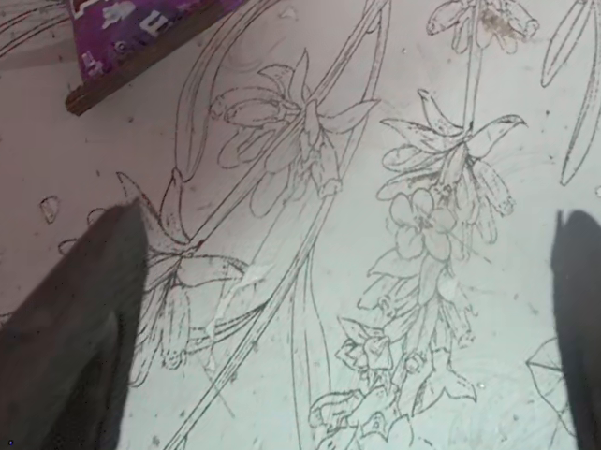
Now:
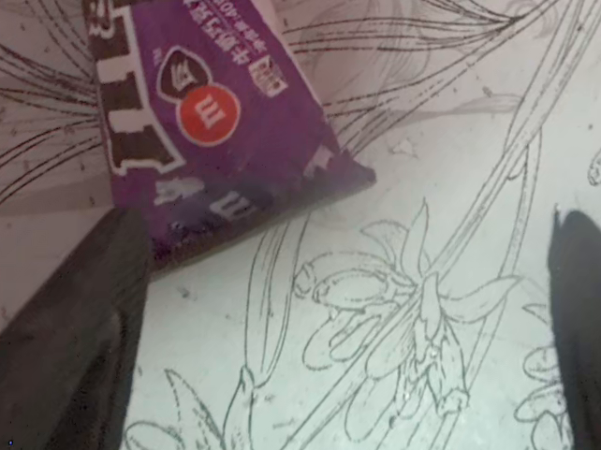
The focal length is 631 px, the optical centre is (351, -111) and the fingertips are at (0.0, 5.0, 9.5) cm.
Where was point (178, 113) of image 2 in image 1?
out of view
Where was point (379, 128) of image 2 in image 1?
[270, 1]
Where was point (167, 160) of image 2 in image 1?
out of view
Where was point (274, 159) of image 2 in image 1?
out of view
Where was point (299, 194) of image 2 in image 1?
[200, 9]
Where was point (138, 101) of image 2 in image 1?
out of view
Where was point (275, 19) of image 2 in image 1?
out of view
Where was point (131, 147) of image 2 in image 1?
out of view
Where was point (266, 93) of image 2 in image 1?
out of view
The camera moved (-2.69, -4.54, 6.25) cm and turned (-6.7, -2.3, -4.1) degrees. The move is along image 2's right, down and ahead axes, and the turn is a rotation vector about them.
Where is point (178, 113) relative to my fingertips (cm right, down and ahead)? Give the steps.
Match in image 1: out of view, so can't triangulate
Depth by eye ≈ 11.6 cm
Right of the camera ≈ -3.2 cm
Down from the camera ≈ 3.9 cm
From the fingertips = (right, down, depth) − fingertips = (-3.2, 3.9, 11.6) − (0.0, 5.0, 9.5) = (-3.2, -1.1, 2.1) cm
Would the fingertips close on that exact spot? no
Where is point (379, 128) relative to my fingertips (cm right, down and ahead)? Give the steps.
Match in image 1: (270, 1)
Lens distortion: small
Corrected for the turn = (270, 1) rotated by (6.7, 2.3, 4.1) degrees = (291, -79)
Disparity in y = -79 − 128 = -207 px
Pixels from centre = -79 − (-111) = 32 px
Depth = (focal length × move down − pixels from centre × move ahead) / disparity = (631 × (-4.54) − 32 × 6.25) / (-207) = (-2864.74 − 200) / (-207) = -3064.74 / (-207) = 14.8 cm
Right of the camera ≈ 0.7 cm
Down from the camera ≈ 5.3 cm
From the fingertips = (right, down, depth) − fingertips = (0.7, 5.3, 14.8) − (0.0, 5.0, 9.5) = (0.7, 0.3, 5.3) cm
Would the fingertips close on that exact spot? no
